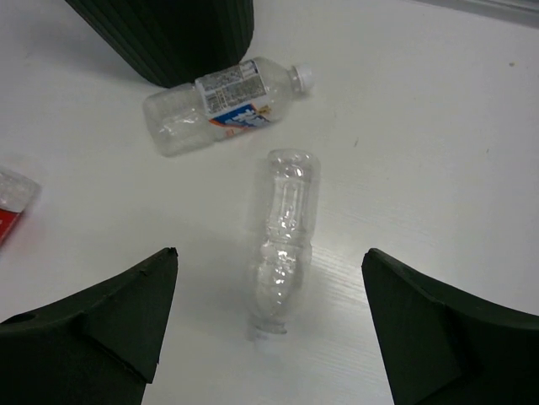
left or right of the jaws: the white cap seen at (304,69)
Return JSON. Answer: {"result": "right"}
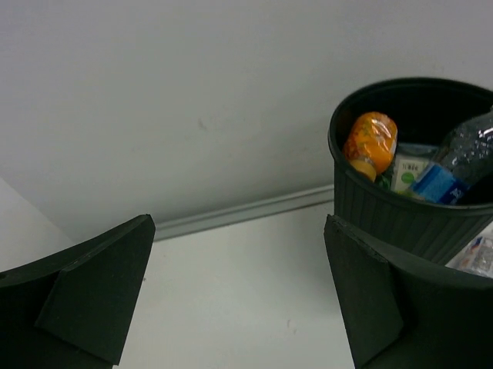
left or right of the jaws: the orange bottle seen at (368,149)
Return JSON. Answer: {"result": "right"}
